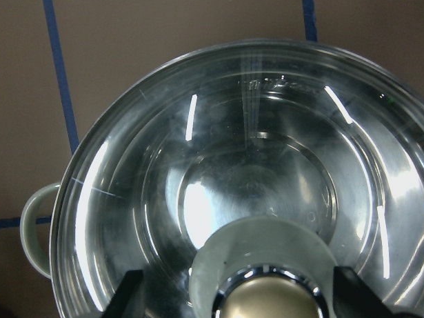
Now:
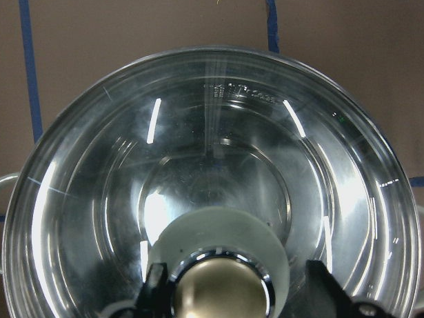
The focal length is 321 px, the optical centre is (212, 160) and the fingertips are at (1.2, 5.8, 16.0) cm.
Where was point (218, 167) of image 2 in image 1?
[256, 162]
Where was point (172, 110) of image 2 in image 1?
[208, 107]
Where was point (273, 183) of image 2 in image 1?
[315, 176]
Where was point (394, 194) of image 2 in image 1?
out of view
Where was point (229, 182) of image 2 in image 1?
[269, 177]
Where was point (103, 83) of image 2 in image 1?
[138, 86]
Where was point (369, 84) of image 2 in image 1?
[417, 63]
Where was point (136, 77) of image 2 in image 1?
[171, 78]
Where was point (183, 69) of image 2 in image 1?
[218, 67]
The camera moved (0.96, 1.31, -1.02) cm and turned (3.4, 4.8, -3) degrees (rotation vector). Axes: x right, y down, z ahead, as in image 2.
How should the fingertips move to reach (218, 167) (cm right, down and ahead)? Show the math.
Match in image 1: (256, 162)
Lens distortion: small
Corrected for the turn = (256, 162) rotated by (-3.4, -4.8, 3) degrees = (228, 183)
Shift in y = 183 - 167 = 16 px
Pixels from centre = 183 - 160 = 23 px
Depth = (focal length · move down - pixels from centre · move ahead) / shift = (321 · 1.31 - 23 · (-1.02)) / 16 = (420.51 - (-23.46)) / 16 = 443.97 / 16 = 27.7 cm
Right of the camera = (x - centre x) · depth / focal length = (218 - 212) · 27.7 / 321 = 0.5 cm
Down from the camera = (y - centre y) · depth / focal length = (167 - 160) · 27.7 / 321 = 0.6 cm
Offset = (right, down, depth) - fingertips = (0.5, 0.6, 27.7) - (1.2, 5.8, 16.0) = (-0.7, -5.2, 11.7) cm
Between the fingers? no
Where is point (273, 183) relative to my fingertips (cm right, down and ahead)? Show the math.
Match in image 1: (315, 176)
Lens distortion: small
Corrected for the turn = (315, 176) rotated by (-3.4, -4.8, 3) degrees = (285, 199)
Shift in y = 199 - 183 = 16 px
Pixels from centre = 199 - 160 = 39 px
Depth = (focal length · move down - pixels from centre · move ahead) / shift = (321 · 1.31 - 39 · (-1.02)) / 16 = (420.51 - (-39.78)) / 16 = 460.29 / 16 = 28.8 cm
Right of the camera = (x - centre x) · depth / focal length = (273 - 212) · 28.8 / 321 = 5.5 cm
Down from the camera = (y - centre y) · depth / focal length = (183 - 160) · 28.8 / 321 = 2.1 cm
Offset = (right, down, depth) - fingertips = (5.5, 2.1, 28.8) - (1.2, 5.8, 16.0) = (4.3, -3.7, 12.8) cm
Between the fingers? no
